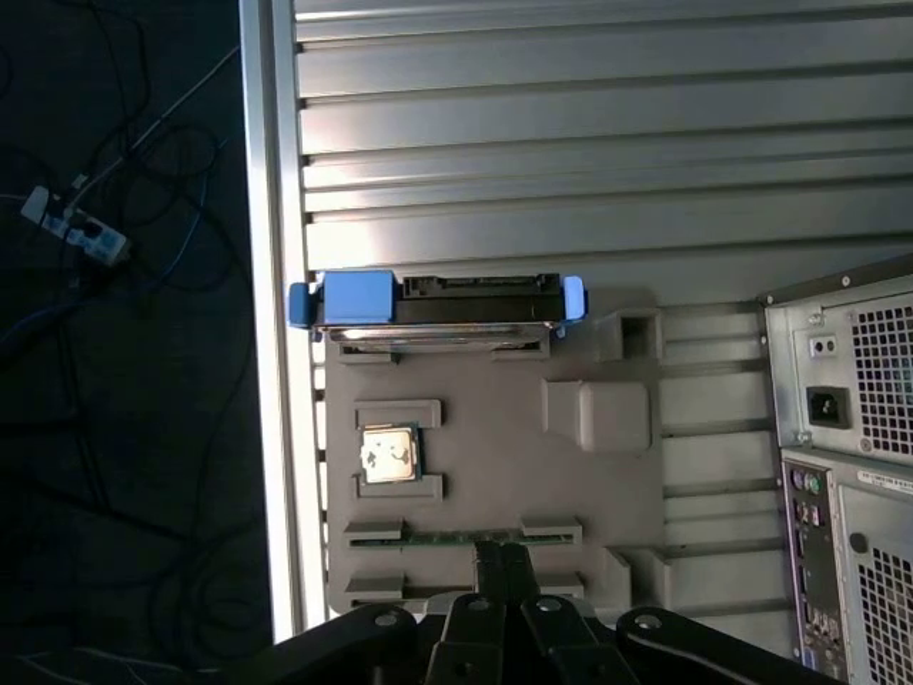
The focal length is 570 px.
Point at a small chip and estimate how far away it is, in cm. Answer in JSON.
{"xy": [388, 445], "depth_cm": 35.4}
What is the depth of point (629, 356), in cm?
36.2
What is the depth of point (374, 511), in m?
0.363
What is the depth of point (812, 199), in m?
0.381
